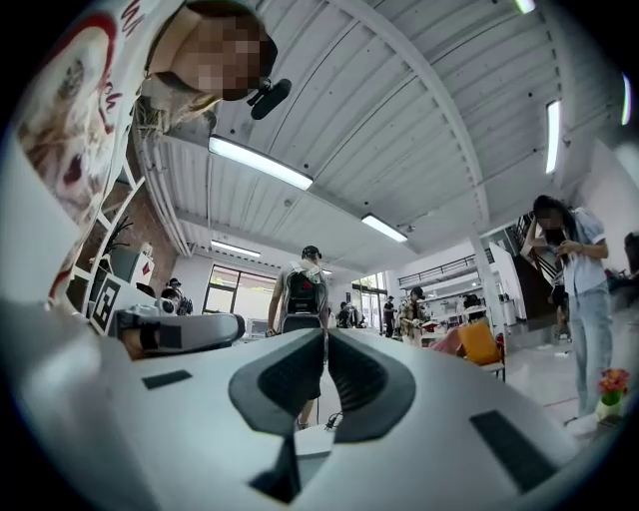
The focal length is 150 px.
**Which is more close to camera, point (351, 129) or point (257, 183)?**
Point (351, 129)

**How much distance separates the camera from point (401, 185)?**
2.08 m

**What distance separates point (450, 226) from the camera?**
2.85 m

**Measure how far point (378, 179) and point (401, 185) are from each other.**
0.41 m

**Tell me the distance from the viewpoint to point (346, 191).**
2.27 m

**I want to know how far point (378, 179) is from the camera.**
2.02 m

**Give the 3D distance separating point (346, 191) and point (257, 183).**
1.43 m

